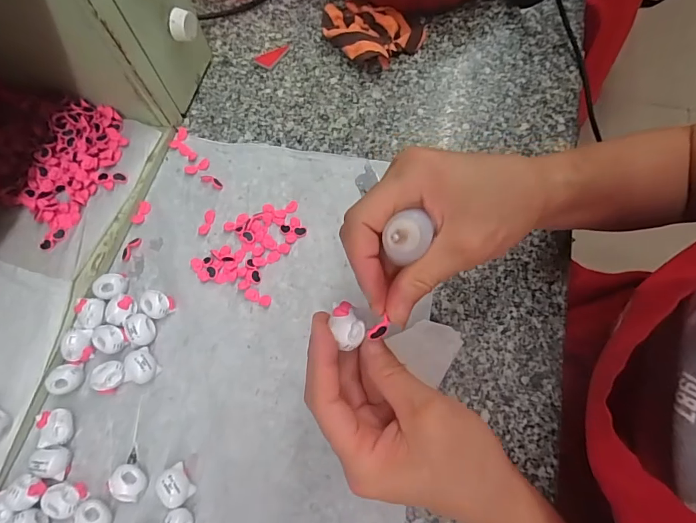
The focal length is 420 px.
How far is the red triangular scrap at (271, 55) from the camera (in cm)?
45.7
